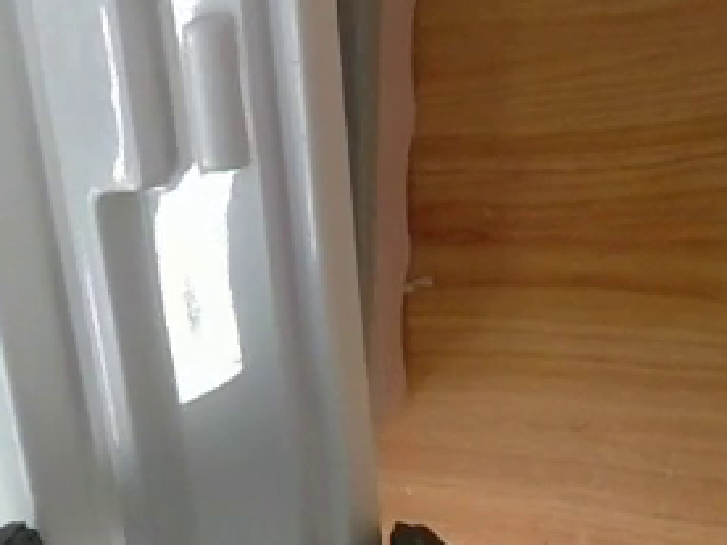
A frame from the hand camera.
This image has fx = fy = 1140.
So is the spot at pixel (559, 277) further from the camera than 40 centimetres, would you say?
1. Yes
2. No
2
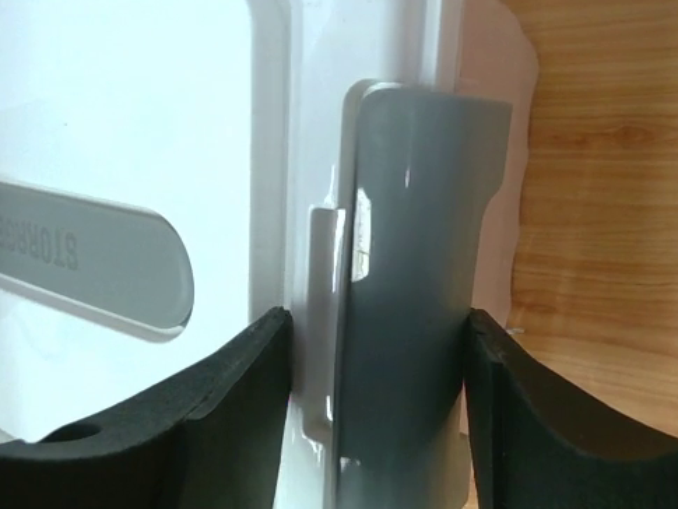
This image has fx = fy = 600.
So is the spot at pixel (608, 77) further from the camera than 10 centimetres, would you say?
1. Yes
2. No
1
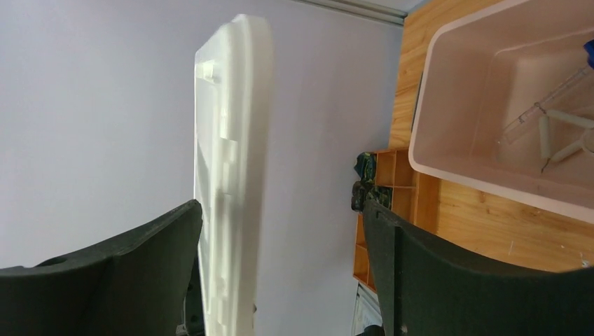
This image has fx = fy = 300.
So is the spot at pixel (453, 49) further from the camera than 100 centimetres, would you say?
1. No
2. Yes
1
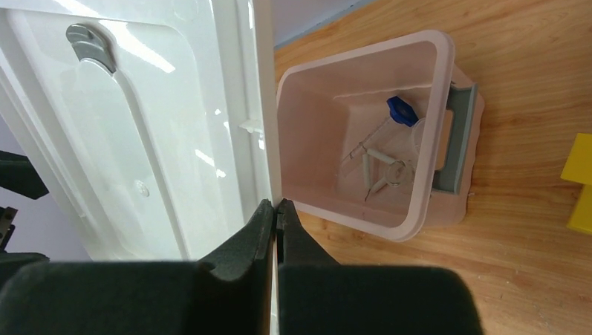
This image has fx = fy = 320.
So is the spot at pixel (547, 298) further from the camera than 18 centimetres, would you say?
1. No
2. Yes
2
